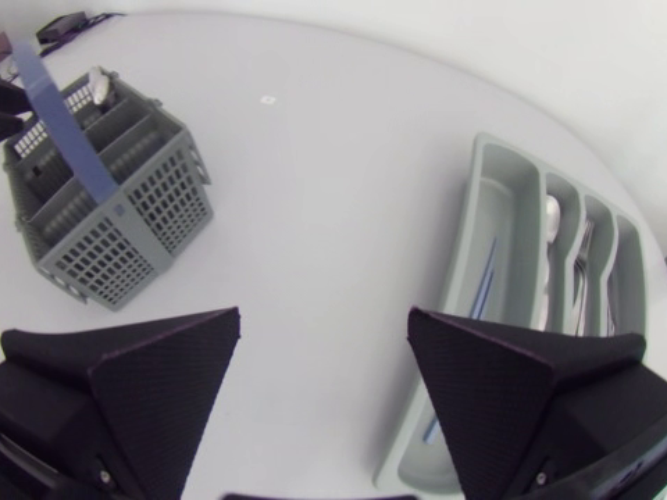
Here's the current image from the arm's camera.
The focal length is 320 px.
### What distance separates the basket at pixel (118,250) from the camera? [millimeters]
200 mm

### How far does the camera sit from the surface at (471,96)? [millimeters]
439 mm

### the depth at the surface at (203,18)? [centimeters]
52.8 cm

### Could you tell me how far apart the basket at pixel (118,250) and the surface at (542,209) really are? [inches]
15.2 in

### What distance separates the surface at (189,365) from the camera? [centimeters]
7.1 cm

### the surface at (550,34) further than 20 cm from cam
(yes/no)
Yes

